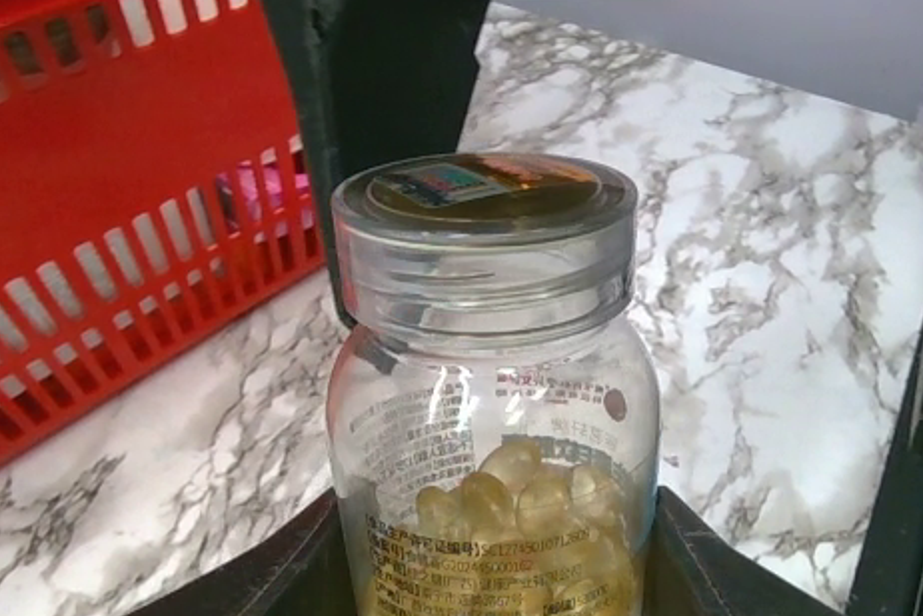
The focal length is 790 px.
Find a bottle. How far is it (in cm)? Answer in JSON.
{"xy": [492, 397], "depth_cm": 9.8}
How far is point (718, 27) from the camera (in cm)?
71.8
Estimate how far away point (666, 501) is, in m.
0.134
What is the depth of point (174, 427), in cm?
43.7
